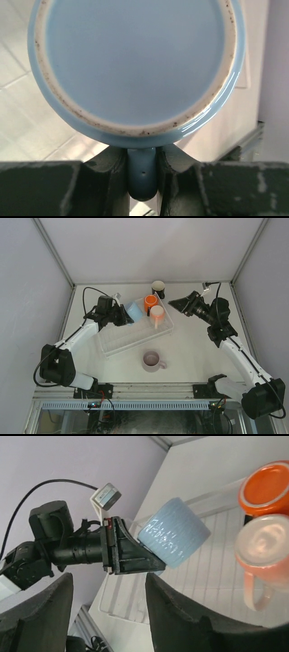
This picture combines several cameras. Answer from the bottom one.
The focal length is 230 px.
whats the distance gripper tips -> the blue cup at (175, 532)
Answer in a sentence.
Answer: The distance separating the blue cup at (175, 532) from the fingertips is 0.231 m.
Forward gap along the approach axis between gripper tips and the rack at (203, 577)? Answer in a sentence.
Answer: Along where the gripper points, the separation between its tips and the rack at (203, 577) is 0.176 m.
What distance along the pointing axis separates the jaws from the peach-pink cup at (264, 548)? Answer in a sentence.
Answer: The axial distance from the jaws to the peach-pink cup at (264, 548) is 0.090 m.
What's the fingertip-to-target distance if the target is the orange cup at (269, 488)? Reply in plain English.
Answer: Straight-line range from the fingertips to the orange cup at (269, 488): 0.287 m.
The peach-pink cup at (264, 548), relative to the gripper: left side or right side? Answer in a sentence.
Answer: To grasp the peach-pink cup at (264, 548), the jaws have to slide right.
